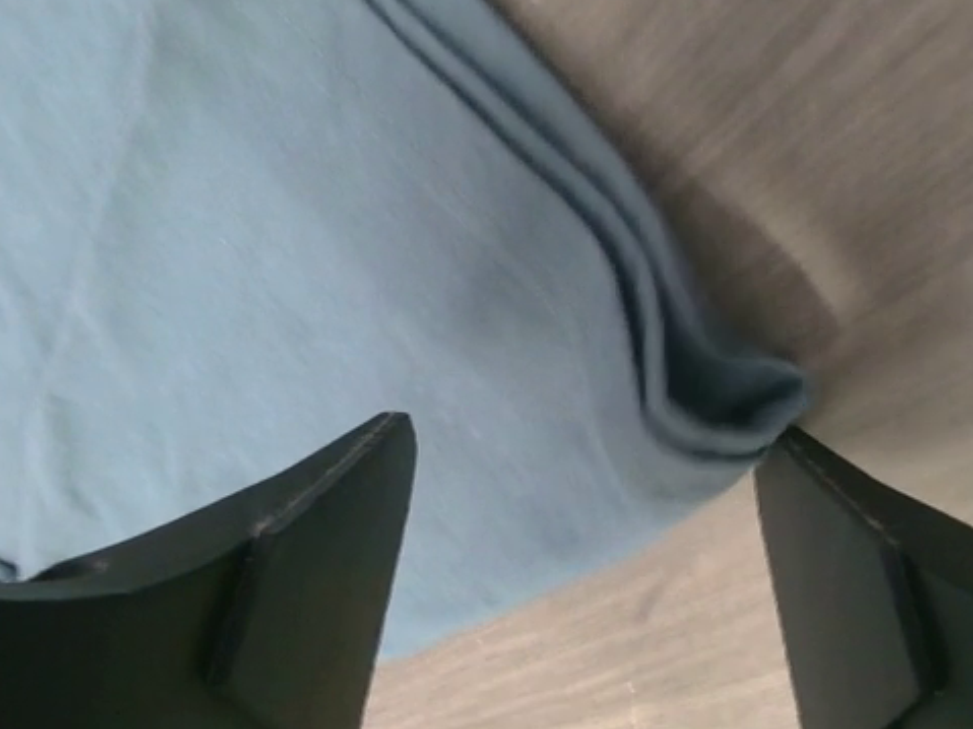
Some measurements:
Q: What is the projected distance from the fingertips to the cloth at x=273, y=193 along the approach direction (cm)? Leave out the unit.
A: 5.4
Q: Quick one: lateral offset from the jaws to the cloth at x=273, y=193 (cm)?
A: left by 6.8
